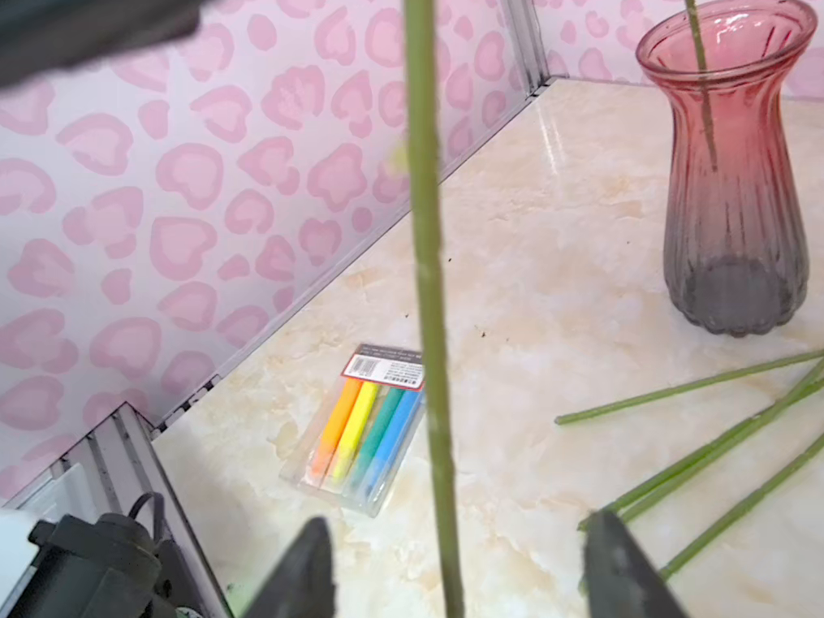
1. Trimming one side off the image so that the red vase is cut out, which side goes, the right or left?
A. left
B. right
B
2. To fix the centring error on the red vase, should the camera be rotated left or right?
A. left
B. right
B
